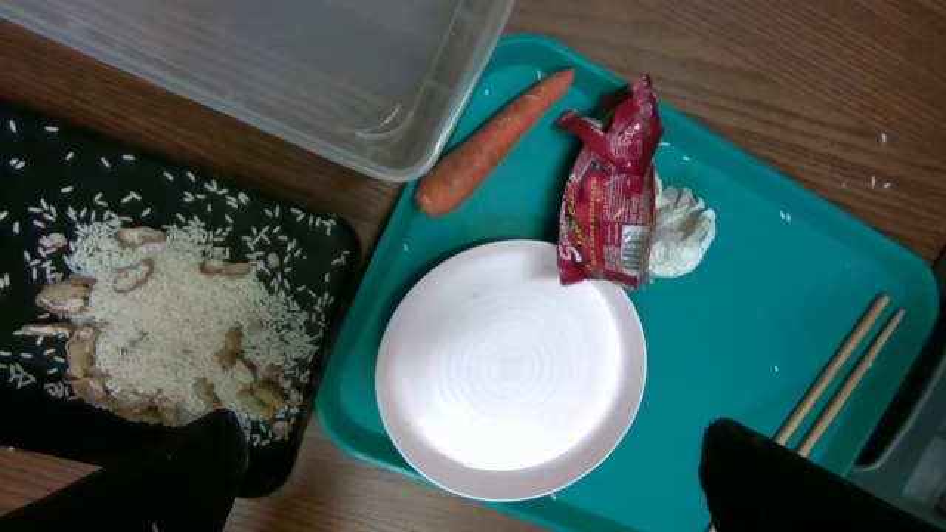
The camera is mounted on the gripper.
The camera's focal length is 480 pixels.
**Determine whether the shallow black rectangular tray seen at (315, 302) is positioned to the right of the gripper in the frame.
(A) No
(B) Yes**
(A)

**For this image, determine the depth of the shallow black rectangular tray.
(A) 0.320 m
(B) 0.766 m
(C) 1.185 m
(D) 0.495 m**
(A)

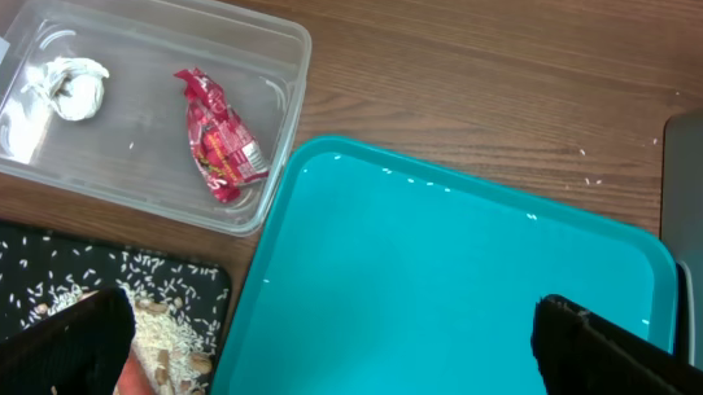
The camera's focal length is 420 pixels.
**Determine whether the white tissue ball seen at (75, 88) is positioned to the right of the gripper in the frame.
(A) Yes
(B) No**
(B)

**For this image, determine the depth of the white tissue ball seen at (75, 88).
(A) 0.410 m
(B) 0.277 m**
(A)

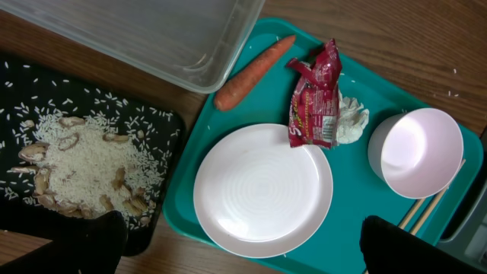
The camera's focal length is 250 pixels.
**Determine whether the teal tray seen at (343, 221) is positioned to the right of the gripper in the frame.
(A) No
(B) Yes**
(B)

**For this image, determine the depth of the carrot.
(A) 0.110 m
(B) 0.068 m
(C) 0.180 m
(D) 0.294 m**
(D)

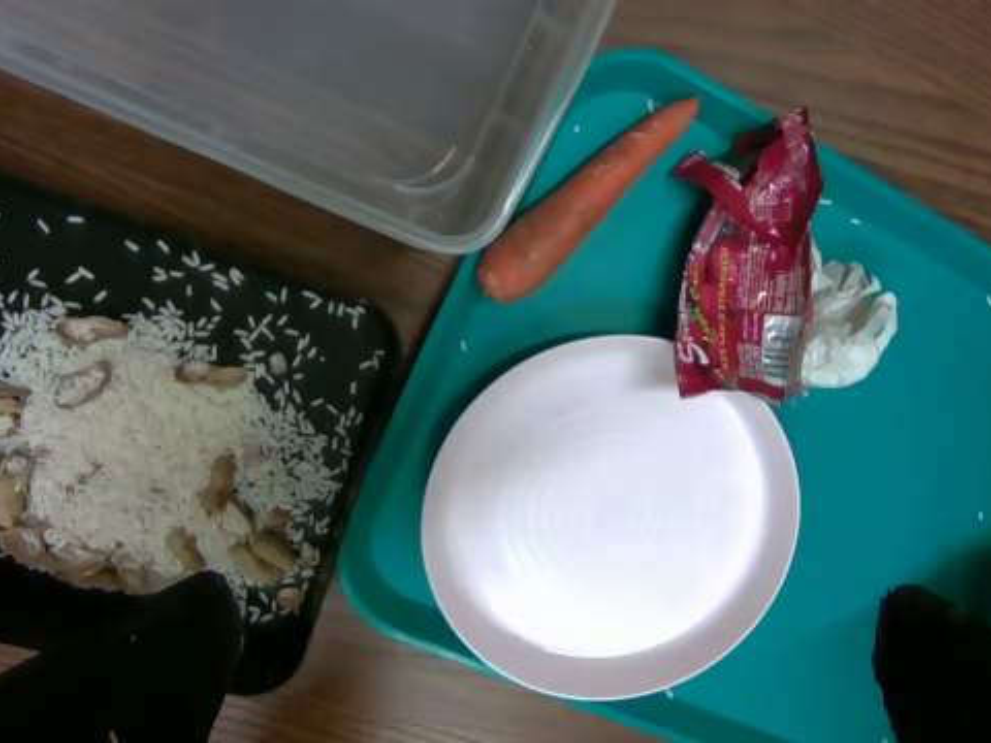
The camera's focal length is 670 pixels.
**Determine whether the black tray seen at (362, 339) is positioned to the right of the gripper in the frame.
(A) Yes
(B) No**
(B)

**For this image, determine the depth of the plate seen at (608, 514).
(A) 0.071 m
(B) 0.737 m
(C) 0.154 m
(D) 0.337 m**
(D)

